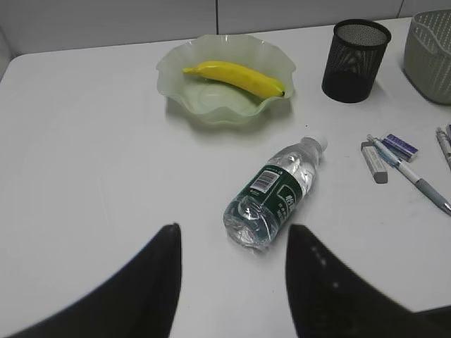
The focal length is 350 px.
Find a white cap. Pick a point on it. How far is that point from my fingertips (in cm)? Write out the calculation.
Where the fingertips would meet: pixel (233, 257), depth ≈ 12.0 cm
White cap: pixel (317, 136), depth ≈ 46.1 cm
Forward = object depth − fingertip depth = 46.1 − 12.0 = 34.1 cm
Right of the fingertips ≈ 11.9 cm
Down from the fingertips ≈ -6.0 cm
Straight-line distance = √(forward² + right² + down²) = √(34.1² + 11.9² + (-6.0)²) = 36.6 cm
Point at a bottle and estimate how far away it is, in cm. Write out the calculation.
Pixel: (256, 215)
Edge pixels: (257, 173), (297, 202)
Size in pixels = √((297 − 257)² + (202 − 173)²) = 49 px
Actual size ≈ 5.4 cm
Depth = focal length × actual size ÷ size in pixels = 350 × 5.4 ÷ 49 = 38.6 cm
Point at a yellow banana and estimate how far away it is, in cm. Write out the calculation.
Pixel: (249, 80)
Edge pixels: (233, 84), (239, 65)
Size in pixels = √((239 − 233)² + (84 − 65)²) = 20 px
Actual size ≈ 3.2 cm
Depth = focal length × actual size ÷ size in pixels = 350 × 3.2 ÷ 20 = 56.0 cm
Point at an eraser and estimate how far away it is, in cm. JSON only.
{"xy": [370, 154], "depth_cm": 46.8}
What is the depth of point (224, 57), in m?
0.603
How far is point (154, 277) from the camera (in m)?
0.085
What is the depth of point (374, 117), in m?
0.531
